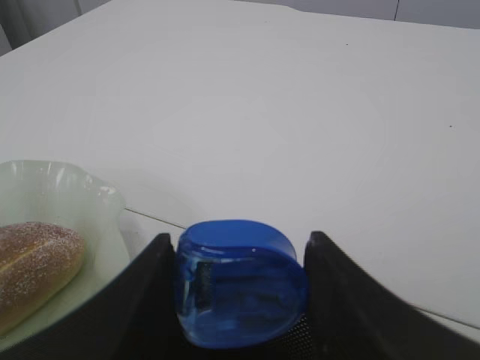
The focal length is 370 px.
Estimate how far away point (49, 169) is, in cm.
33.6
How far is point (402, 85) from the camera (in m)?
0.51
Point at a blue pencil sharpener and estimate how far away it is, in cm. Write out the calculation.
Location: (240, 282)
Endpoints: (176, 286), (306, 280)
Apparent size = √((306 − 176)² + (286 − 280)²) = 130 px
Physical size ≈ 3.9 cm
Depth = focal length × physical size / apparent size = 370 × 3.9 / 130 = 11.1 cm
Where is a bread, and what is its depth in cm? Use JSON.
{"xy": [33, 254], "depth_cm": 26.1}
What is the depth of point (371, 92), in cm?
50.4
